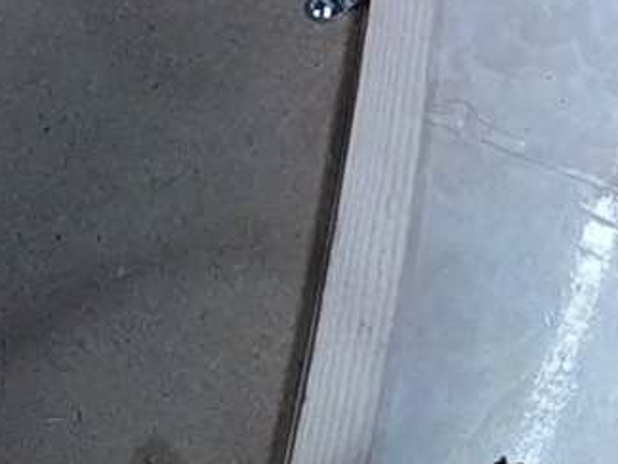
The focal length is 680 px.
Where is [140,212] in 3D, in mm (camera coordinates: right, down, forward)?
(-40, -4, 158)

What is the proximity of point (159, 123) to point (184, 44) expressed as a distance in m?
0.023

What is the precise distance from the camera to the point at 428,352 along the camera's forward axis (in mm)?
152

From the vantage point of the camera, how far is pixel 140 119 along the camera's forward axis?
0.164m

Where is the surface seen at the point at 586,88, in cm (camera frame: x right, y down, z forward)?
(7.6, -3.7, 16.9)

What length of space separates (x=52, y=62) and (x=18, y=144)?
0.025 metres

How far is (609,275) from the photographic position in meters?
0.157

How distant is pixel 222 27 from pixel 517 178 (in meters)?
0.085

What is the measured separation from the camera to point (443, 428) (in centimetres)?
14.8

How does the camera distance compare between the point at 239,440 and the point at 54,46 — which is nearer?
the point at 239,440

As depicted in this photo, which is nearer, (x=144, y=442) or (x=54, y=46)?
(x=144, y=442)

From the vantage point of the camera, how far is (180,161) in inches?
6.36

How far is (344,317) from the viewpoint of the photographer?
0.153 m

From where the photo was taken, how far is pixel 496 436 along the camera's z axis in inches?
5.81

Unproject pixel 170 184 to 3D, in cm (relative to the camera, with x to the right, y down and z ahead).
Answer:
(-3.3, -1.1, 16.0)

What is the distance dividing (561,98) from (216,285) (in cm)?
10.1

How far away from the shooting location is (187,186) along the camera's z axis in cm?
16.0

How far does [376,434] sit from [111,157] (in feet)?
0.301

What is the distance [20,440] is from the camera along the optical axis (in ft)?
0.470

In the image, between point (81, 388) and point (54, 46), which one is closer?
point (81, 388)

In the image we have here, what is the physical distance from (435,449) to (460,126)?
3.08 inches
